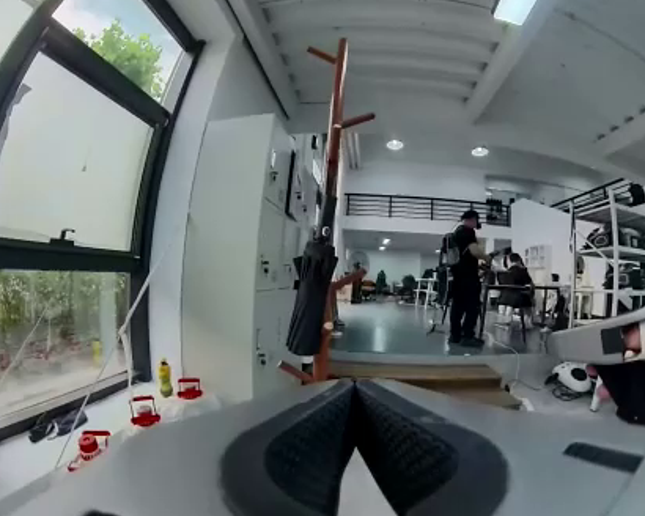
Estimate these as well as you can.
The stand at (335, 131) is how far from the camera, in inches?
17.7 in.
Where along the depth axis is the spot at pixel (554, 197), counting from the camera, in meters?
4.624 m.
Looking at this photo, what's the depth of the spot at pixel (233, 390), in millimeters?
1036 mm.
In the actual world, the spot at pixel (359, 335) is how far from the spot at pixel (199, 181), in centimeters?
241.5 cm.
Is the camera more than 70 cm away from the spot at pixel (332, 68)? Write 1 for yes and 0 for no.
1
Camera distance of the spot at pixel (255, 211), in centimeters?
108.3 cm.
